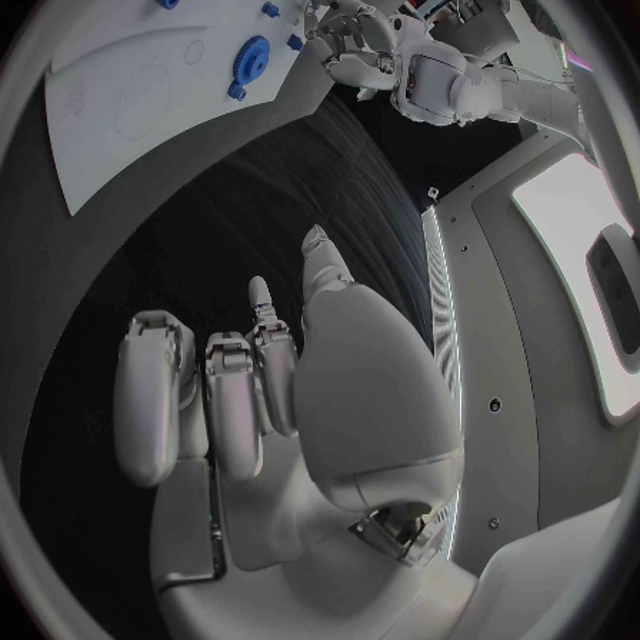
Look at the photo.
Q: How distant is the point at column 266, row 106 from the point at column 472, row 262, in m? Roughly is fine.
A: ~2.2 m
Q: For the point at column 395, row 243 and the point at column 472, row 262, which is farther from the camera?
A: the point at column 472, row 262
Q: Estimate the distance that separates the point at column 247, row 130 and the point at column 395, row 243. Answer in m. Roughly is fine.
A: ~1.3 m
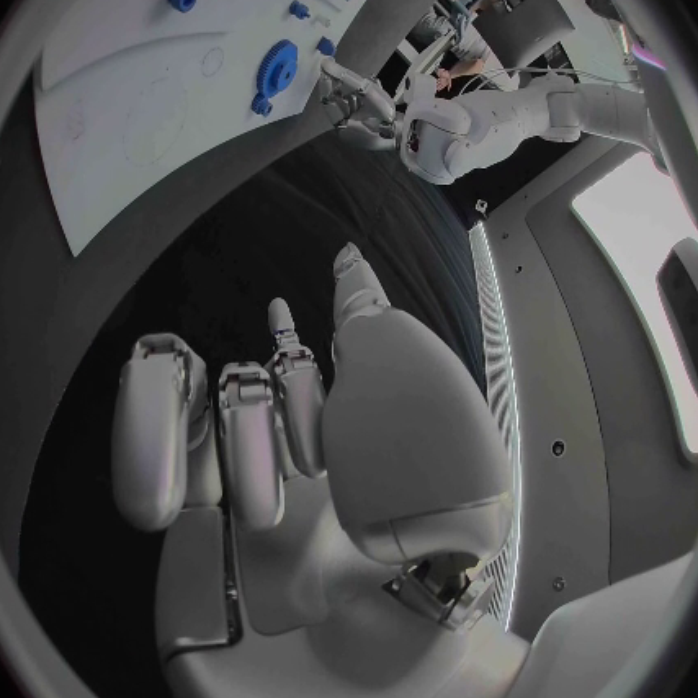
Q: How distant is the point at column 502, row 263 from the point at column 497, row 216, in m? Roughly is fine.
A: ~0.9 m
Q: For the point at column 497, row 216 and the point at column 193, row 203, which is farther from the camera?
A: the point at column 497, row 216
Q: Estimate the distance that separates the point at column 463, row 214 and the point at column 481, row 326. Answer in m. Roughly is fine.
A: ~1.7 m
